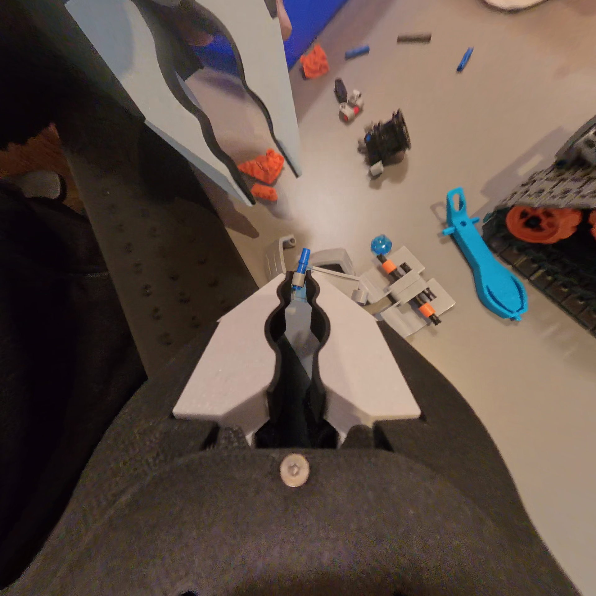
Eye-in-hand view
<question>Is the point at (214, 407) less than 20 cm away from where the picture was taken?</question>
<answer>yes</answer>
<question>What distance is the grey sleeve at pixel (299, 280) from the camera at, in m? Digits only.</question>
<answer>0.140</answer>
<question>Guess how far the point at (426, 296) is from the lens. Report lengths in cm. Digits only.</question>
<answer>17.3</answer>
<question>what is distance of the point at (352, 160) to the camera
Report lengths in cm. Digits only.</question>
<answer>22.2</answer>
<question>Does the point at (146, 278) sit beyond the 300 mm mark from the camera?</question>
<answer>no</answer>
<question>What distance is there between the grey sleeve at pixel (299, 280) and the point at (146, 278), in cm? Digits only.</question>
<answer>13.0</answer>
